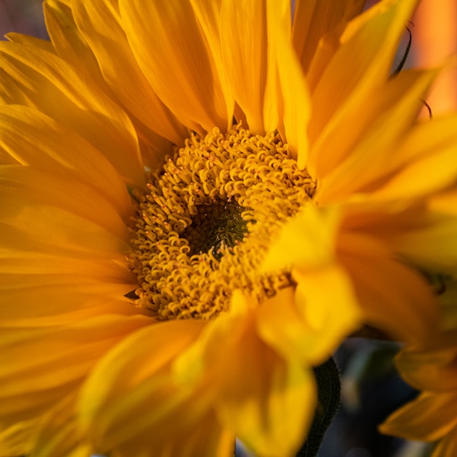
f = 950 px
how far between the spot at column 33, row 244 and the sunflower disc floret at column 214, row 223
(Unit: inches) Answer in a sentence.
A string stretched from the spot at column 33, row 244 to the sunflower disc floret at column 214, row 223 would measure 2.0 inches.
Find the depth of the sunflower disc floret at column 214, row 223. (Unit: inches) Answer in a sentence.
In this image, the depth of the sunflower disc floret at column 214, row 223 is roughly 9.2 inches.
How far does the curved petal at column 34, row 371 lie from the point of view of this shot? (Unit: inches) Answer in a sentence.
Relative to the camera, the curved petal at column 34, row 371 sits at a depth of 7.2 inches.
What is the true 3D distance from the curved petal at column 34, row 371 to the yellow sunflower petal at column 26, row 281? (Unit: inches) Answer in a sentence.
The straight-line distance between the curved petal at column 34, row 371 and the yellow sunflower petal at column 26, row 281 is 0.9 inches.
